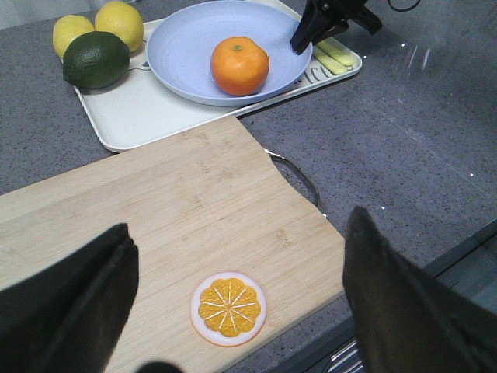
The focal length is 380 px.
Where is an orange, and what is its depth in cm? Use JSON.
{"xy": [238, 61], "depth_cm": 46.5}
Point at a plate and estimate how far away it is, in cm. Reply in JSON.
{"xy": [182, 44], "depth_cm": 58.9}
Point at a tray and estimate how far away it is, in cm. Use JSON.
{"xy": [137, 113], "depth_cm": 47.7}
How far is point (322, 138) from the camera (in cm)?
45.1
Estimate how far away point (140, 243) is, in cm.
33.6
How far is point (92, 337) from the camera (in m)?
0.085
